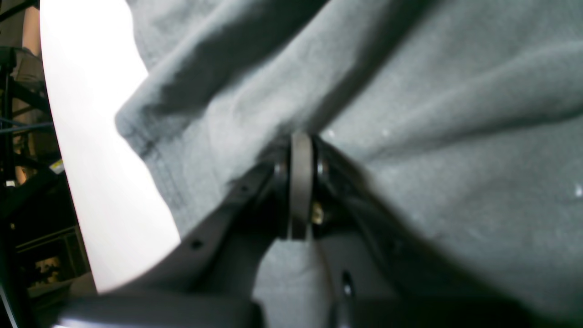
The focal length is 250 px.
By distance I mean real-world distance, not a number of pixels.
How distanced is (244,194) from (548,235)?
4.38 inches

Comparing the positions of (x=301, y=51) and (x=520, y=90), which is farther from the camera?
(x=301, y=51)

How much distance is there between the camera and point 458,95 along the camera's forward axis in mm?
93

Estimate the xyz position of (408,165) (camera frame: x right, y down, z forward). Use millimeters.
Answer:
(48, 0, 105)

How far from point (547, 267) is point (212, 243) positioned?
0.119 meters

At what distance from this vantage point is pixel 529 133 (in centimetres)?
8.8

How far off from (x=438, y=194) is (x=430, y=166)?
0.039ft

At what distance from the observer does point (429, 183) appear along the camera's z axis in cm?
10.1

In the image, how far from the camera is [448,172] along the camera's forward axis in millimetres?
98

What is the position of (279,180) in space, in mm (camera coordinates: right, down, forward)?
(-6, 5, 97)

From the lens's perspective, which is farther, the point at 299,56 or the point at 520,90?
the point at 299,56

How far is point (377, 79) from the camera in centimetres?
10.8

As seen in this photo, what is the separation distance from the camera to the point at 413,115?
0.329ft

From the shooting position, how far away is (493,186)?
0.306ft

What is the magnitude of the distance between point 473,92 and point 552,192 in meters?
0.045

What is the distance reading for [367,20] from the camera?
4.01 inches

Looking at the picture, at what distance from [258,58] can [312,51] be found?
34 mm

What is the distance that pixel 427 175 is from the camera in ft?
0.333

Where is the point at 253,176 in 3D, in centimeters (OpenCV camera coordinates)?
(-1.6, 0.4, 9.5)

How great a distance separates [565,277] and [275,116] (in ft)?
0.434
